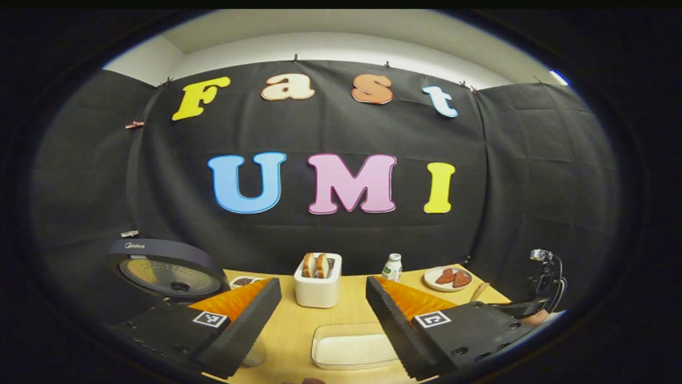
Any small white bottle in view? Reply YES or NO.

YES

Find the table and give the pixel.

[290, 332]

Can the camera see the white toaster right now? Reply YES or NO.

YES

